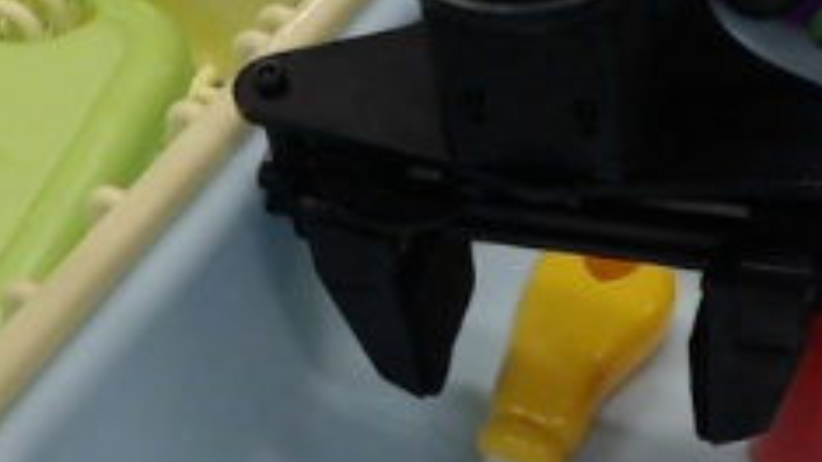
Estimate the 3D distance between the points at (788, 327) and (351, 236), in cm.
6.8
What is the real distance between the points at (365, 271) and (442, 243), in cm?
2.8
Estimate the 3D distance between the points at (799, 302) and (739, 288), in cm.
0.9
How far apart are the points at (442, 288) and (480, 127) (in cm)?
6.6
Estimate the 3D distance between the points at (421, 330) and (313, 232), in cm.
3.4
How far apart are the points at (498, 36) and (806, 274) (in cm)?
6.0
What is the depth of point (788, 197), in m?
0.301
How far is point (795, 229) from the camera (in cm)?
31.0
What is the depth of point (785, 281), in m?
0.308
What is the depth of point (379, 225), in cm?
33.3
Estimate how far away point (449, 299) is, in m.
0.372
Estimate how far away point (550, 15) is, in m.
0.268
